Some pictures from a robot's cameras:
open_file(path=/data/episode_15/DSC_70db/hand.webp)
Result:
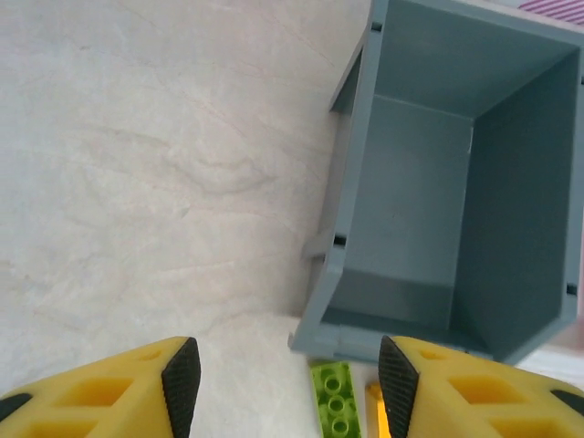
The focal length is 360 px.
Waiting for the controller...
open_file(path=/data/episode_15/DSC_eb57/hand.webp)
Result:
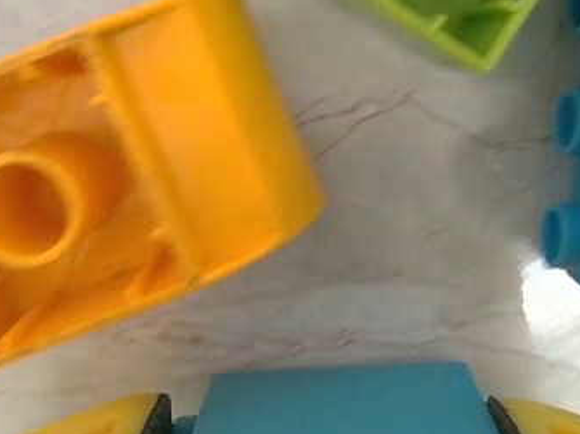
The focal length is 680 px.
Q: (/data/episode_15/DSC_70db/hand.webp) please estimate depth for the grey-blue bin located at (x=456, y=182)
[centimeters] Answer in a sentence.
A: The grey-blue bin located at (x=456, y=182) appears at a camera distance of 33.0cm.
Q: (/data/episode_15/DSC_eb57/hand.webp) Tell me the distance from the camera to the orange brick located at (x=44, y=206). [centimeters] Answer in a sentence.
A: The camera is separated from the orange brick located at (x=44, y=206) by 8.7cm.
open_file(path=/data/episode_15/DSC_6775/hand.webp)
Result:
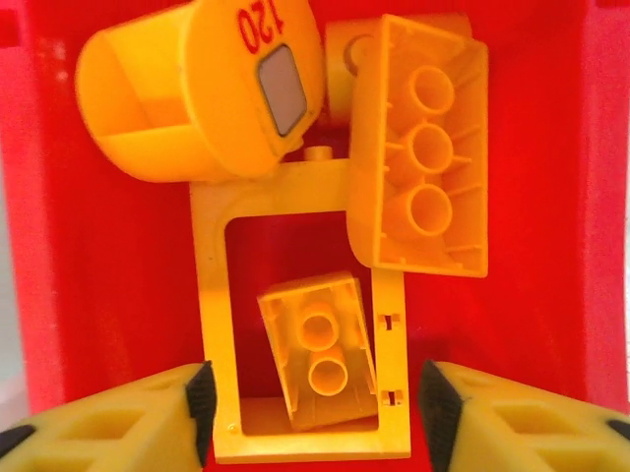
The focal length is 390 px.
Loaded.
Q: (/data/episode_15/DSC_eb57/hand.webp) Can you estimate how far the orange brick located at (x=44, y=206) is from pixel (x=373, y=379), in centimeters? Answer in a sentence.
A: The straight-line distance between pixel (x=373, y=379) and the orange brick located at (x=44, y=206) is 5.0cm.
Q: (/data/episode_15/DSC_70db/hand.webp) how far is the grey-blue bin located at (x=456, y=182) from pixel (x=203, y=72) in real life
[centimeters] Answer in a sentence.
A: distance from pixel (x=203, y=72) to the grey-blue bin located at (x=456, y=182) is roughly 25.4cm
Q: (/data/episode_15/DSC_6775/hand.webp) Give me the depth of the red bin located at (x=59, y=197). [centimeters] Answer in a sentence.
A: Along the camera's viewing axis, the red bin located at (x=59, y=197) is 7.7cm out.
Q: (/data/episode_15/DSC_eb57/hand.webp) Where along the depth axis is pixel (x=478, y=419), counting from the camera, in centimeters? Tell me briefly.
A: The depth of pixel (x=478, y=419) is 8.4cm.
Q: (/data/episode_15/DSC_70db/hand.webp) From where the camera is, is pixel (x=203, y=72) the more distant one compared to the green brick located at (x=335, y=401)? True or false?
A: true
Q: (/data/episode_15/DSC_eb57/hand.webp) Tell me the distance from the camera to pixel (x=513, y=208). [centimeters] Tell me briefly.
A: Looking through the camera, pixel (x=513, y=208) is about 9.9cm away.
